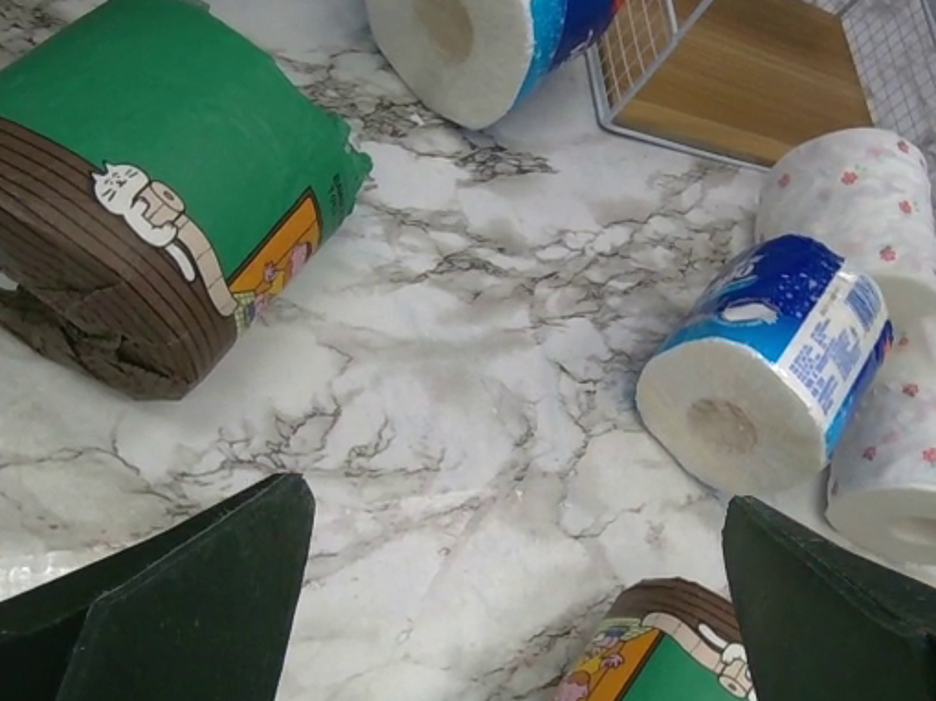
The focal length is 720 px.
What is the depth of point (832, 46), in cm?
64.0
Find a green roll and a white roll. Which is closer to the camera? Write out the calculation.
Green roll: pixel (149, 177), depth ≈ 23.1 cm
White roll: pixel (850, 189), depth ≈ 44.0 cm
Comparison: 23.1 < 44.0
Answer: green roll
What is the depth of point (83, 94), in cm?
23.1
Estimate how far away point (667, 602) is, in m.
0.312
